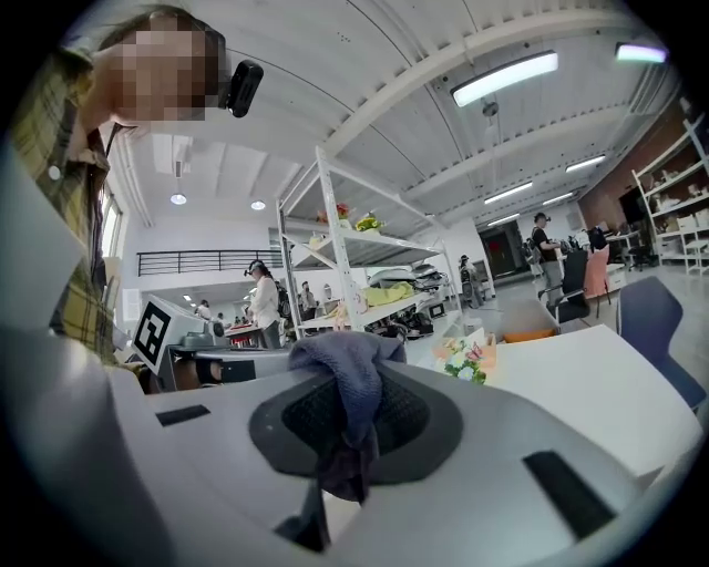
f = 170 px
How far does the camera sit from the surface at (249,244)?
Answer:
591.8 centimetres.
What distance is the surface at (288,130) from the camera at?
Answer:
134.4 centimetres.
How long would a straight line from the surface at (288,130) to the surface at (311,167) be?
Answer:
112.1 centimetres.
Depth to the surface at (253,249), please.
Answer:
600.1 centimetres.
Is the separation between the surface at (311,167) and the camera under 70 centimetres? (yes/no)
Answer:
No.
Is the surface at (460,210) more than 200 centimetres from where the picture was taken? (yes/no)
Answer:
Yes.
